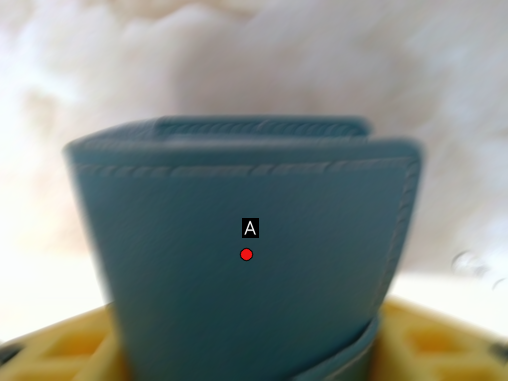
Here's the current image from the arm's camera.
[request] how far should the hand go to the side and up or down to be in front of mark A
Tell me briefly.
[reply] To face mark A head-on, the hand should translate 0.2cm left and 4.0cm up.
